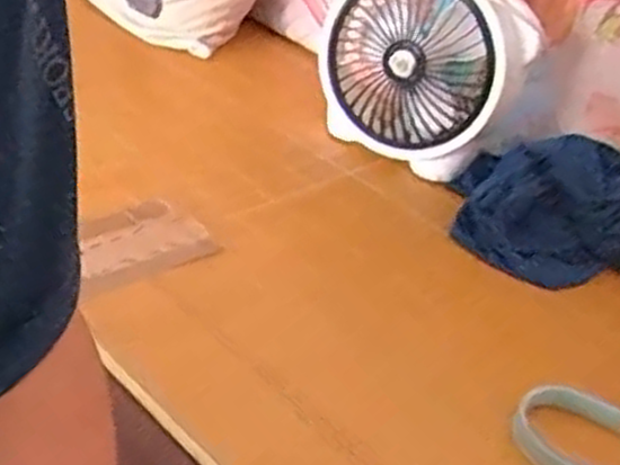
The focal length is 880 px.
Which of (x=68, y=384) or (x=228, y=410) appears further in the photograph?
(x=228, y=410)

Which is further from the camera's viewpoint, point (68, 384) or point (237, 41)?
point (237, 41)

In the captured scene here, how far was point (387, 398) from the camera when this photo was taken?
2.097ft

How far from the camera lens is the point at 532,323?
76.8 cm

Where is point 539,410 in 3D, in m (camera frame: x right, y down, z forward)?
(0.173, 0.134, 0.682)

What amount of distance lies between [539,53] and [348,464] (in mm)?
514

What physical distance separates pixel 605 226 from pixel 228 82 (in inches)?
18.47

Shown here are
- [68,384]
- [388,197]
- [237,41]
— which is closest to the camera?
[68,384]

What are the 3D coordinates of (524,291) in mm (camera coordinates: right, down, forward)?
(195, 53, 814)

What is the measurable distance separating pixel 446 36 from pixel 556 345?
34.9 centimetres

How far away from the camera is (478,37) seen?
884mm

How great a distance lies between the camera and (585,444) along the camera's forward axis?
0.657 metres

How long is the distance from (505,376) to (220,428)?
225mm

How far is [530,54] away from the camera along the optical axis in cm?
91.6

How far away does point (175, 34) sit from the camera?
1121 millimetres

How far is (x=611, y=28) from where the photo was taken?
0.912 metres

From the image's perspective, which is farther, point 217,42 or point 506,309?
point 217,42

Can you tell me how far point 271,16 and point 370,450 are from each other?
78.6 cm

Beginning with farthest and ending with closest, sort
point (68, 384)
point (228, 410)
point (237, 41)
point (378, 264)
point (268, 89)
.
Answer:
point (237, 41), point (268, 89), point (378, 264), point (228, 410), point (68, 384)

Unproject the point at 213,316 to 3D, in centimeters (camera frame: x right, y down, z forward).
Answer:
(-7.4, 6.5, 67.3)

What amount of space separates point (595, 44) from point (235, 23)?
1.501 ft

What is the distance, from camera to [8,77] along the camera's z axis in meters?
0.244

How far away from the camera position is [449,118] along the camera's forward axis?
0.931 m
